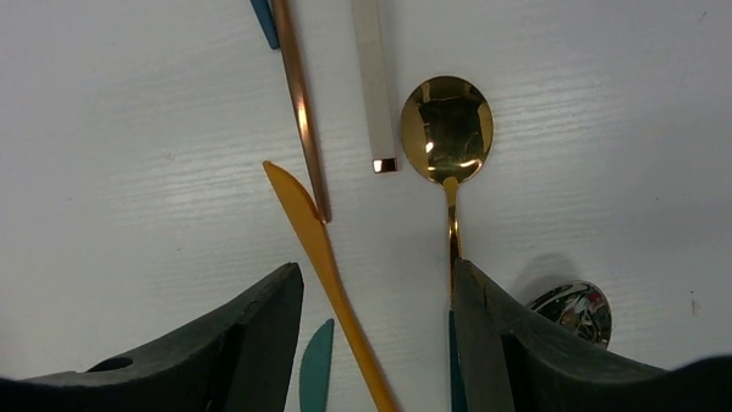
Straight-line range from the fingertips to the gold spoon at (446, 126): 8.3 centimeters.
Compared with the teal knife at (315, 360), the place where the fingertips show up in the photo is higher.
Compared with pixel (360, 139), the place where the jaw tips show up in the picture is lower.
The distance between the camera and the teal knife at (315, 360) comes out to 23.4 centimeters.
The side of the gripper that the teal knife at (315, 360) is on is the left.
